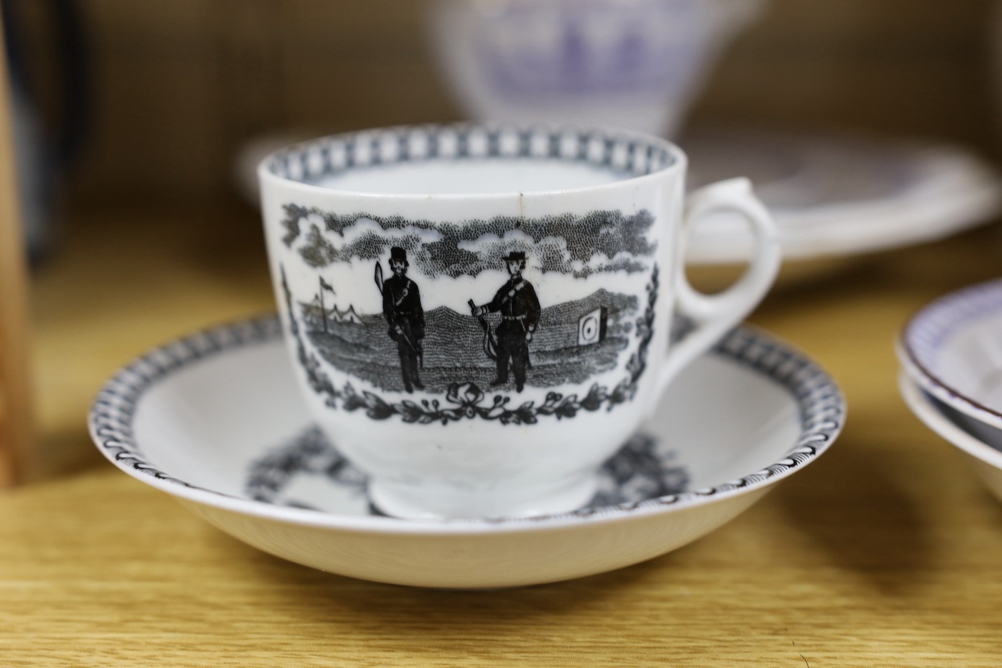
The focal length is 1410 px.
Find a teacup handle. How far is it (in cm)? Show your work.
Pixel: (735, 295)
Endpoints: (660, 394), (751, 184)
Span in pixels = √((751 − 660)² + (394 − 184)²) = 229 px
Actual span ≈ 4.6 cm
Depth = focal length × actual span ÷ span in pixels = 1410 × 4.6 ÷ 229 = 28.3 cm
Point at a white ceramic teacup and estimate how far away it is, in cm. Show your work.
Pixel: (491, 300)
Endpoints: (287, 320), (775, 273)
Span in pixels = √((775 − 287)² + (320 − 273)²) = 490 px
Actual span ≈ 9.1 cm
Depth = focal length × actual span ÷ span in pixels = 1410 × 9.1 ÷ 490 = 26.2 cm
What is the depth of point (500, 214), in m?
0.245
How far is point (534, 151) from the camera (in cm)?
31.3
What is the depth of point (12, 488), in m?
0.300
